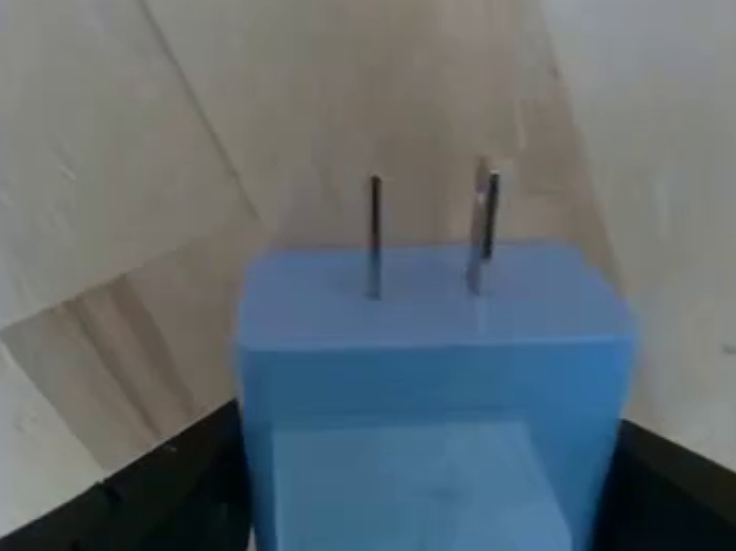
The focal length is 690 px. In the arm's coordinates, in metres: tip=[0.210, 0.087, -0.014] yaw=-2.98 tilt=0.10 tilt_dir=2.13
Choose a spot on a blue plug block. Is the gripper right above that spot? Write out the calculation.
Blue plug block: pixel (436, 394)
Spot straight below the gripper: (411, 431)
Gap right in the picture ≈ -0.001 m
Gap up in the picture ≈ 0.023 m
Picture right, in the arm's axes = (cos(yaw), sin(yaw)) = (cos(-2.98), sin(-2.98)) = (-0.987, -0.161)
Picture up, in the arm's axes = (-sin(yaw), cos(yaw)) = (0.161, -0.987)
Move = gap right × picture right + gap up × picture up = -0.001 × (-0.987, -0.161) + 0.023 × (0.161, -0.987) = (0.005, -0.023) m
New position = tip + move = (0.210, 0.087) + (0.005, -0.023) = (0.215, 0.064) m
Distance to move = √(0.005² + (-0.023)²) = 0.024 m
Lined up (within 0.02 m)? 0.024 ≥ 0.02, so no
